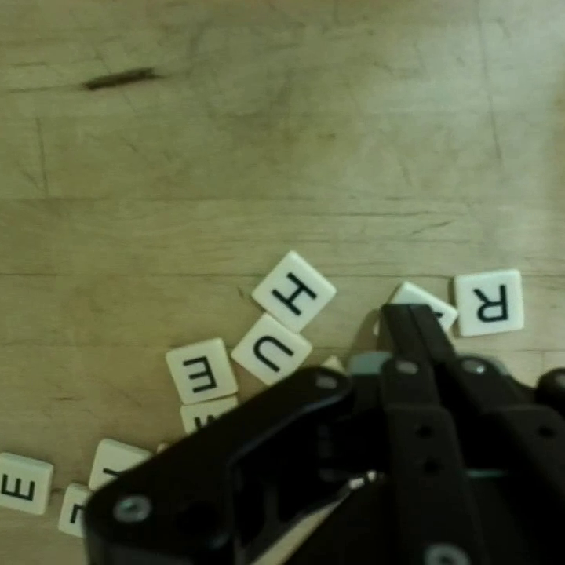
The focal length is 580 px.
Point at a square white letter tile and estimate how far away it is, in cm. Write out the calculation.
Pixel: (417, 294)
Edges: (396, 291), (455, 320)
Apparent size = sqrt((455 - 396)^2 + (320 - 291)^2) = 66 px
Actual size: about 2.0 cm
Depth = focal length * actual size / apparent size = 580 * 2.0 / 66 = 17.6 cm
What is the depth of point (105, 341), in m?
0.185
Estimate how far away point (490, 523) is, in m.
0.084
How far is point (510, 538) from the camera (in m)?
0.082
